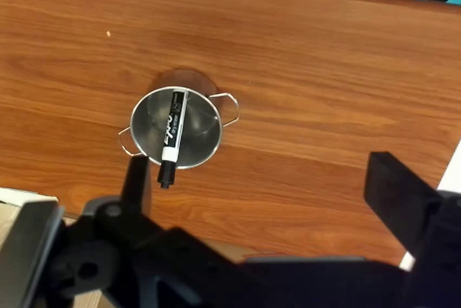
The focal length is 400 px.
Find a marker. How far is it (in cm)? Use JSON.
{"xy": [179, 96], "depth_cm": 42.7}
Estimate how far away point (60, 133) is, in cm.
50.8
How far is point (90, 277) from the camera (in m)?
0.11
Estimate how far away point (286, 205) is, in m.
0.51
